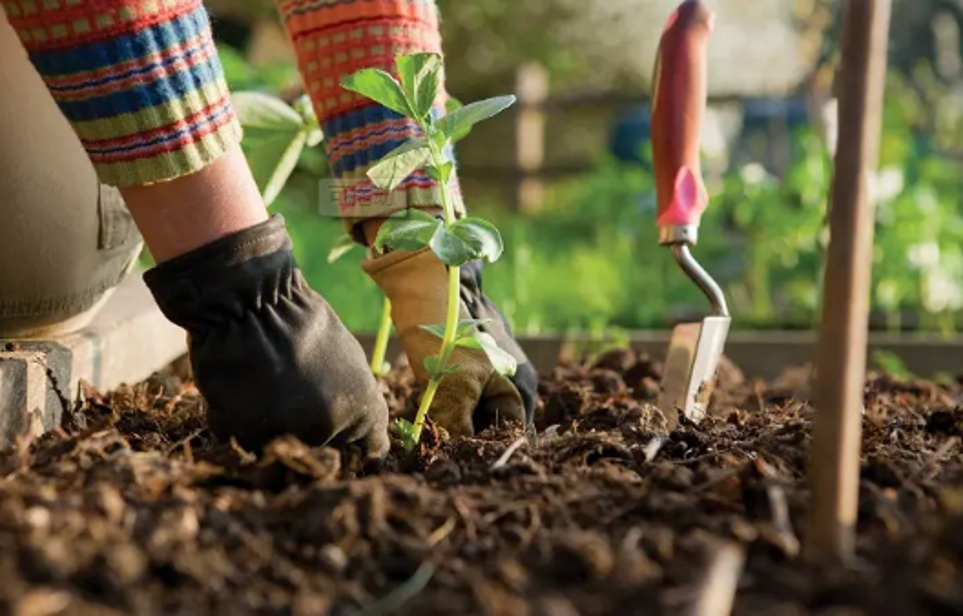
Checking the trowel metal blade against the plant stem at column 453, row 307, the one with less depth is the plant stem.
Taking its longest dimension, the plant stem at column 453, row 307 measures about 196 mm.
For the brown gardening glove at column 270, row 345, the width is 90 mm.
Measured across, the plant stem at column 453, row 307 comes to 7 mm.
